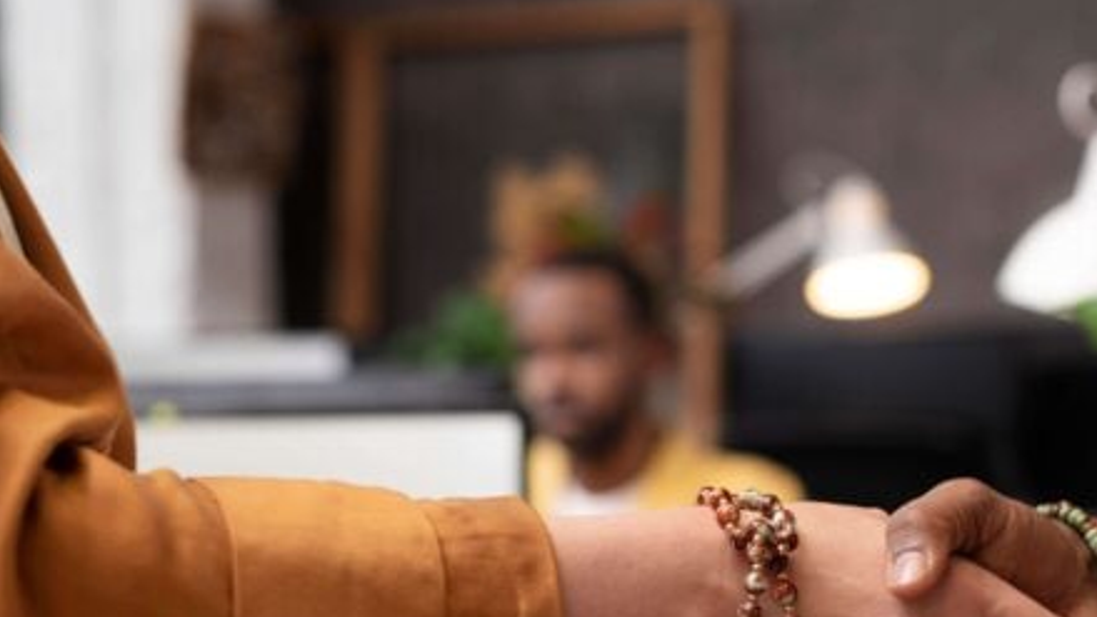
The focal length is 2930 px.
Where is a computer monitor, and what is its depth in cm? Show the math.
Position in the image: (341, 433)
Opposite edges: (141, 423), (526, 443)
Size in pixels = √((526 − 141)² + (443 − 423)²) = 386 px
Physical size ≈ 27.7 cm
Depth = focal length × physical size / size in pixels = 2930 × 27.7 / 386 = 210.3 cm
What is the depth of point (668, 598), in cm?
146.6
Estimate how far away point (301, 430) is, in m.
2.121
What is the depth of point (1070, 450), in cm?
312.9
